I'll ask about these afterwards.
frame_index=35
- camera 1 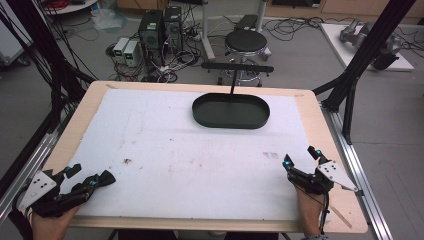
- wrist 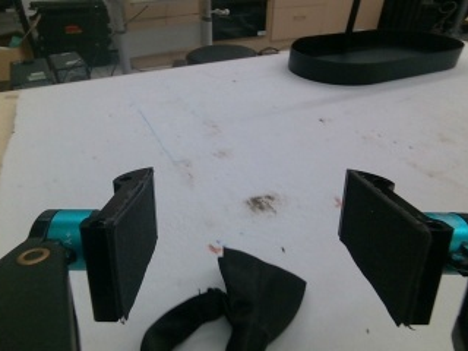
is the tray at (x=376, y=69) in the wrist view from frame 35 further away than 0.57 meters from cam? no
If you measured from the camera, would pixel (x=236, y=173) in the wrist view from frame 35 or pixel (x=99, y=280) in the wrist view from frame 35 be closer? pixel (x=99, y=280) in the wrist view from frame 35
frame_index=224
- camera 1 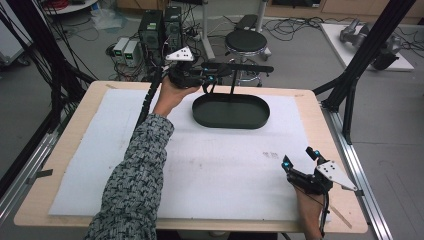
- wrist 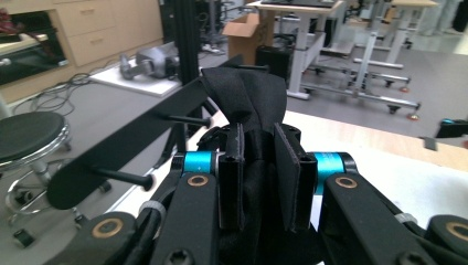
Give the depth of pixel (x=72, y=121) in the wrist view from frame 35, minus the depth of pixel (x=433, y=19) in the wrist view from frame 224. -3.412 meters
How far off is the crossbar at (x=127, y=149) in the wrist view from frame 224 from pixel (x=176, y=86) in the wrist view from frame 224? 2.077 meters
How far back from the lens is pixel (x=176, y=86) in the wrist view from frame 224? 2.139 meters
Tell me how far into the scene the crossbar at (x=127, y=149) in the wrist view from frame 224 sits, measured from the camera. 0.155 meters
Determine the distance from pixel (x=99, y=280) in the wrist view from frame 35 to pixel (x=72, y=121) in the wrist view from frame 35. 0.317 meters
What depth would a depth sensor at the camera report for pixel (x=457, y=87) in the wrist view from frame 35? 0.437 meters
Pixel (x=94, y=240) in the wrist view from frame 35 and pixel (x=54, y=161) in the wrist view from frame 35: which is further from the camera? pixel (x=54, y=161) in the wrist view from frame 35
